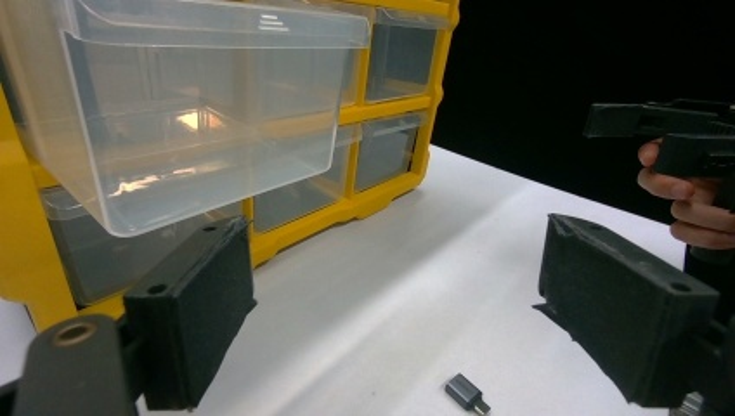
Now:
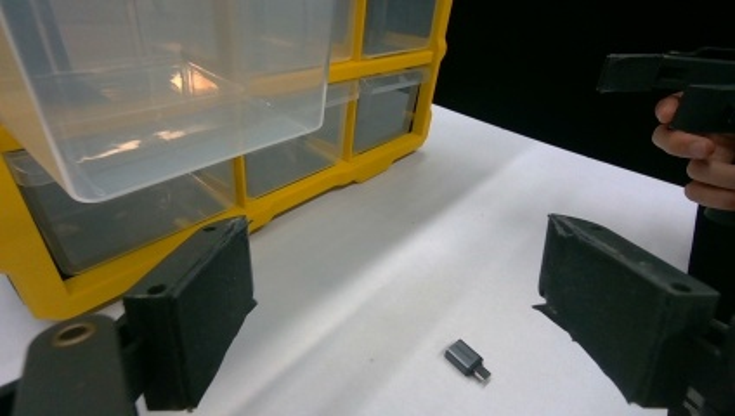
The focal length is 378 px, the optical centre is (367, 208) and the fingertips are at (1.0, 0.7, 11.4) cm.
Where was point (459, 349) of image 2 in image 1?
[459, 383]
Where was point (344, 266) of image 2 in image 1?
[346, 300]
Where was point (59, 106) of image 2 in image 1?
[97, 146]
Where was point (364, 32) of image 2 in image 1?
[368, 78]
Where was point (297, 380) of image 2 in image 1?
[301, 412]
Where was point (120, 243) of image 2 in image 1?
[130, 277]
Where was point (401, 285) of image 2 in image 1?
[401, 319]
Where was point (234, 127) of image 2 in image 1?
[247, 167]
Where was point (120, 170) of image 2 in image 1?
[145, 206]
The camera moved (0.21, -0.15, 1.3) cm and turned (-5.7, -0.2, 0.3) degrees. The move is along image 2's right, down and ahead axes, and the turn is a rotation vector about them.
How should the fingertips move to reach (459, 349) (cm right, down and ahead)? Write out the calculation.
In image 1: (459, 383)
Lens distortion: small, but there's too little parallax to triangulate reliably
Estimated depth ≈ 22.8 cm
Right of the camera = (x - centre x) · depth / focal length = (459 - 367) · 22.8 / 378 = 5.5 cm
Down from the camera = (y - centre y) · depth / focal length = (349 - 208) · 22.8 / 378 = 8.5 cm
Offset = (right, down, depth) - fingertips = (5.5, 8.5, 22.8) - (1.0, 0.7, 11.4) = (4.5, 7.8, 11.4) cm
Between the fingers? no
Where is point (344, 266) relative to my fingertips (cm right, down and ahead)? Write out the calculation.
In image 1: (346, 300)
Lens distortion: small
Corrected for the turn = (346, 300) rotated by (5.7, 0.2, -0.3) degrees = (348, 261)
Disparity in y = 261 - 266 = -5 px, too small to triangulate
Estimated depth ≈ 28.7 cm
Right of the camera = (x - centre x) · depth / focal length = (344 - 367) · 28.7 / 378 = -1.7 cm
Down from the camera = (y - centre y) · depth / focal length = (266 - 208) · 28.7 / 378 = 4.4 cm
Offset = (right, down, depth) - fingertips = (-1.7, 4.4, 28.7) - (1.0, 0.7, 11.4) = (-2.7, 3.7, 17.3) cm
Between the fingers? no
